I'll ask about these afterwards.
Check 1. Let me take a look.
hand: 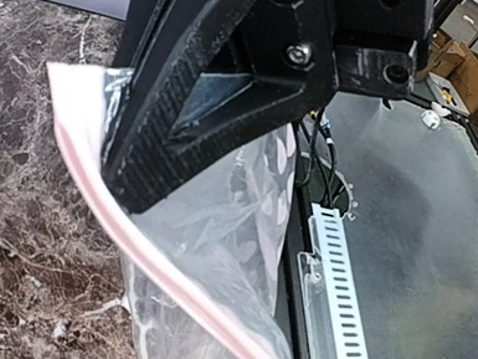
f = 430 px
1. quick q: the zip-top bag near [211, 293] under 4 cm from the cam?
No.
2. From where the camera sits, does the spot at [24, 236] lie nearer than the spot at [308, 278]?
Yes.
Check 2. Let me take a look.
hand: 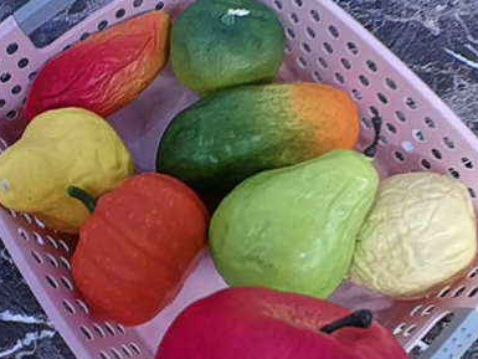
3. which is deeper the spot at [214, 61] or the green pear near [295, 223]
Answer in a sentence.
Checking the spot at [214, 61] against the green pear near [295, 223], the farther from the camera turns out to be the spot at [214, 61].
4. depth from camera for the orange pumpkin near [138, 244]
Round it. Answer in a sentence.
From the viewpoint of this photo, the orange pumpkin near [138, 244] is 18 cm away.
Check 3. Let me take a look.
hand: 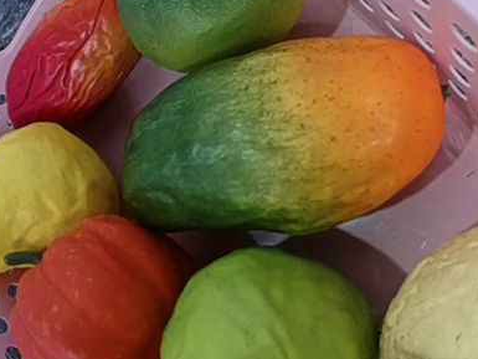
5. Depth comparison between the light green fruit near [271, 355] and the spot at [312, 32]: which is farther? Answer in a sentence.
Of the light green fruit near [271, 355] and the spot at [312, 32], the more remote from the camera is the spot at [312, 32].
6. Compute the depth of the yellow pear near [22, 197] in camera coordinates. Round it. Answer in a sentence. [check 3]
Looking through the camera, the yellow pear near [22, 197] is about 16 cm away.
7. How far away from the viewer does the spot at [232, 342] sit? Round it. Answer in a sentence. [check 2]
The camera is separated from the spot at [232, 342] by 9 cm.
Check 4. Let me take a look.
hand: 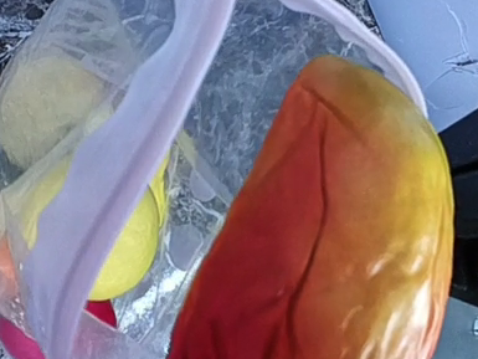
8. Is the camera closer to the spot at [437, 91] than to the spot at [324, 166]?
No.
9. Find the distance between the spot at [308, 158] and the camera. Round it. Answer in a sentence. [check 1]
The spot at [308, 158] lies at roughly 55 cm from the camera.
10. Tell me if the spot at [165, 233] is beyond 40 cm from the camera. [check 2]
No.
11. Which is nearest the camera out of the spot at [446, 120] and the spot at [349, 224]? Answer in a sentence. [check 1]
Between the spot at [349, 224] and the spot at [446, 120], the nearer to the camera turns out to be the spot at [349, 224].
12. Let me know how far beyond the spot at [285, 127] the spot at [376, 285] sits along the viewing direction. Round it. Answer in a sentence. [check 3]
The depth gap between the spot at [285, 127] and the farther spot at [376, 285] is 4 cm.
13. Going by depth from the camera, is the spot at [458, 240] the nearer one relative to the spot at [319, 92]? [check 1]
No.
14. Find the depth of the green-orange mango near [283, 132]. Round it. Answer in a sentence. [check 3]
The green-orange mango near [283, 132] lies at roughly 12 cm from the camera.
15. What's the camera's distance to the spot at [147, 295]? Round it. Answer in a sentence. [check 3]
The range from the camera to the spot at [147, 295] is 14 cm.
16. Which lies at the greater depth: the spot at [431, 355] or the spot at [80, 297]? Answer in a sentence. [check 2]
Between the spot at [431, 355] and the spot at [80, 297], the greater distance from the camera belongs to the spot at [80, 297].
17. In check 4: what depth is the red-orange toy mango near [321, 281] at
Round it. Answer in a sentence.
Along the camera's viewing axis, the red-orange toy mango near [321, 281] is 7 cm out.
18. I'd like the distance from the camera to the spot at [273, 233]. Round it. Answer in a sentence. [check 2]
From the lens, the spot at [273, 233] is about 18 cm away.
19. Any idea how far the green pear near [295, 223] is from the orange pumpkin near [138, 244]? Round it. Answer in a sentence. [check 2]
The 3D distance between the green pear near [295, 223] and the orange pumpkin near [138, 244] comes to 7 cm.
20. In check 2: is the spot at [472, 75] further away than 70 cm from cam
No.
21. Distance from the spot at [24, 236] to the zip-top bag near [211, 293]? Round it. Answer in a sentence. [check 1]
The estimated distance from the spot at [24, 236] to the zip-top bag near [211, 293] is 31 cm.
